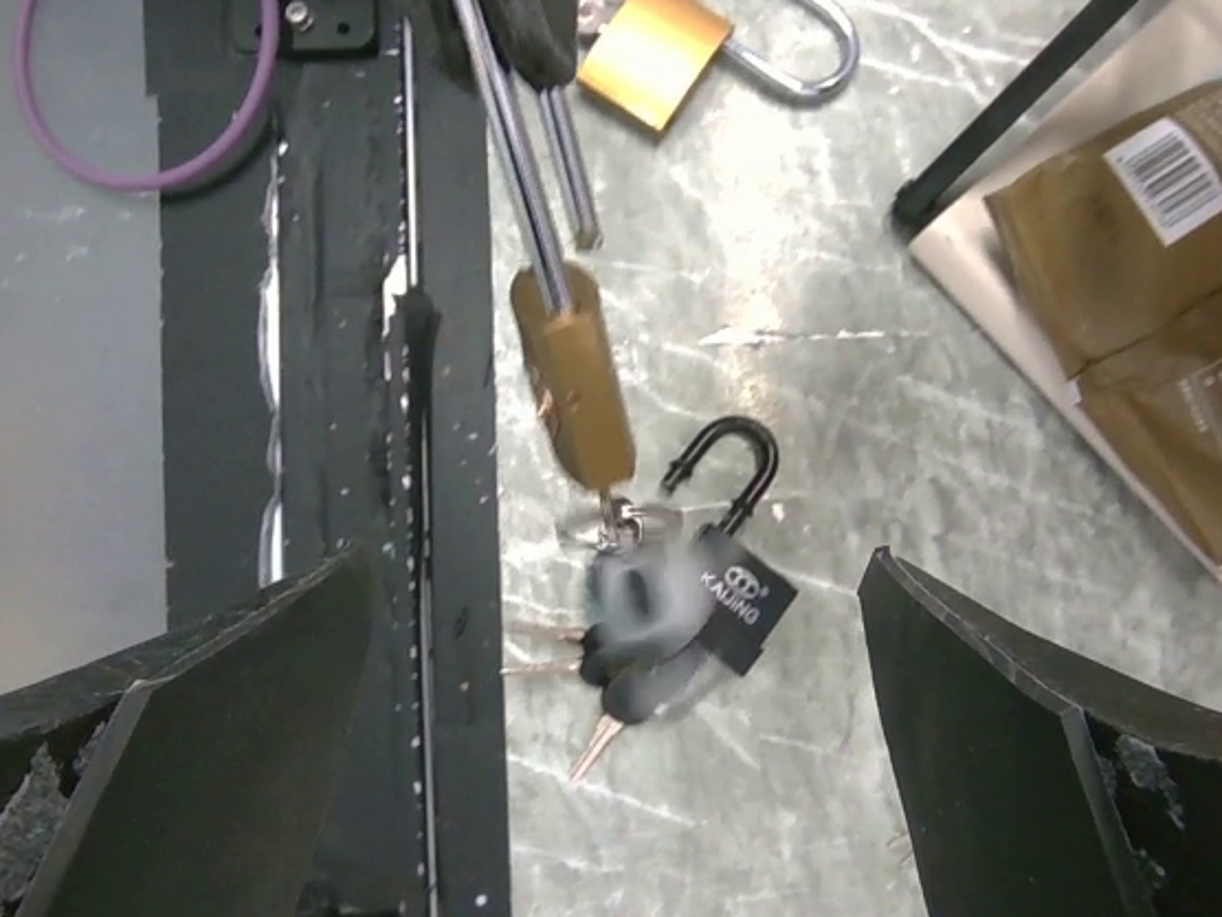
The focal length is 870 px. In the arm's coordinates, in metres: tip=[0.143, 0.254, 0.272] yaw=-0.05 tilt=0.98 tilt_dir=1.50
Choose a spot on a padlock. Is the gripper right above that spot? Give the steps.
Padlock: at (565, 374)
Where the gripper would land: (628, 563)
Error right in the picture ≈ -0.005 m
Error up in the picture ≈ 0.027 m
Picture right, in the arm's axes = (cos(yaw), sin(yaw)) = (cos(-0.05), sin(-0.05)) = (0.999, -0.050)
Picture up, in the arm's axes = (-sin(yaw), cos(yaw)) = (0.050, 0.999)
Move = error right × picture right + error up × picture up = -0.005 × (0.999, -0.050) + 0.027 × (0.050, 0.999) = (-0.004, 0.027) m
Goal = tip + move = (0.143, 0.254) + (-0.004, 0.027) = (0.139, 0.281) m
Length of the move = √((-0.004)² + 0.027²) = 0.027 m
Lined up (within 0.02 m)? 0.027 ≥ 0.02, so no
